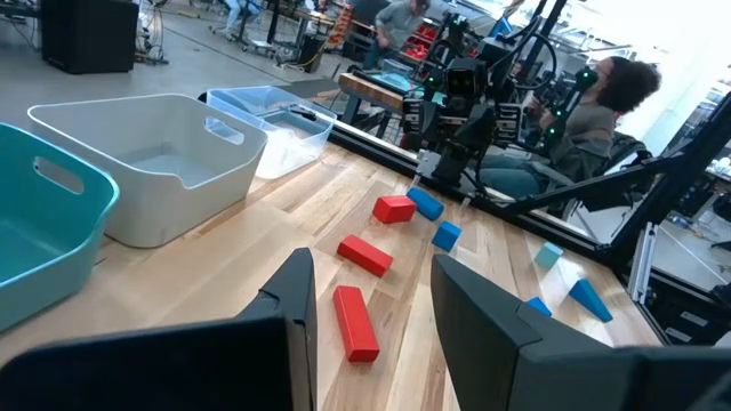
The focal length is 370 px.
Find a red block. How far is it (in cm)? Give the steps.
Pixel: (354, 320)
Endpoints: (339, 327), (369, 320)
Apparent span = sqrt((369 - 339)^2 + (327 - 320)^2) = 31 px
True span: about 2.7 cm
Depth = focal length * true span / apparent span = 370 * 2.7 / 31 = 32.2 cm
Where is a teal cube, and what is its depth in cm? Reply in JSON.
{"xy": [549, 255], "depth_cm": 60.6}
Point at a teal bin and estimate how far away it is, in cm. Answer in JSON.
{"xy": [59, 194], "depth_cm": 27.4}
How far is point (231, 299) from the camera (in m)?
0.307
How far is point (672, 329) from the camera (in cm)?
70.2
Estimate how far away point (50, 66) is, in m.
2.768
